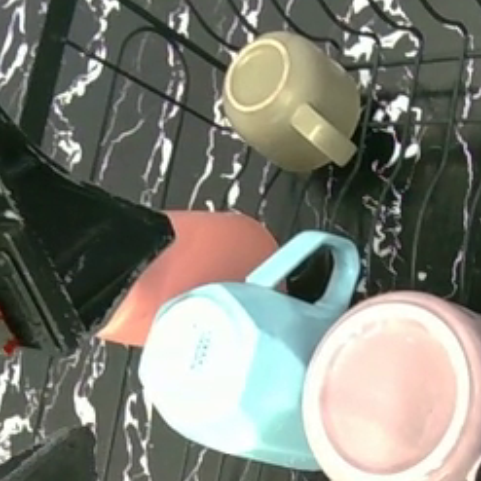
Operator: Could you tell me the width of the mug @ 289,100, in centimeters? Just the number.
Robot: 8.1
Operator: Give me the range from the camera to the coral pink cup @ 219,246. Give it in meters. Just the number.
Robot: 0.390
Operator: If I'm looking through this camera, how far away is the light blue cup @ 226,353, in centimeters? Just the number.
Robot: 30.7
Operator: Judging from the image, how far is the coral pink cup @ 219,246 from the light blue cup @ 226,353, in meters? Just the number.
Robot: 0.100
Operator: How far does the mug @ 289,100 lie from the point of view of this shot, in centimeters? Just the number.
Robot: 38.7
